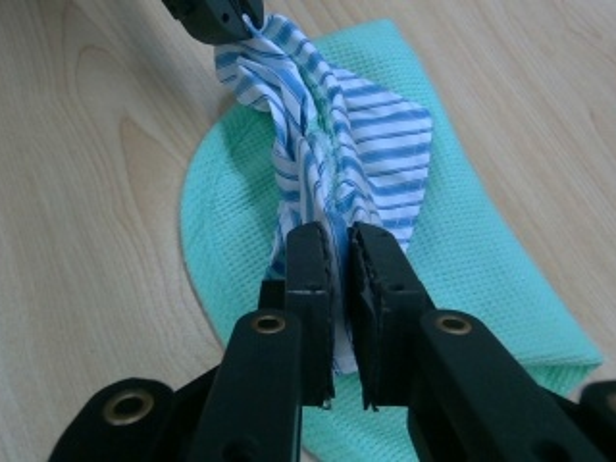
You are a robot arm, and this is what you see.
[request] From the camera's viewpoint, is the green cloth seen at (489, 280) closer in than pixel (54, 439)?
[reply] no
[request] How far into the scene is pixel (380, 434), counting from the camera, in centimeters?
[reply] 14.5 centimetres
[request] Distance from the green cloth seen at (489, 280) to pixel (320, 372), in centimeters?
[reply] 12.0 centimetres
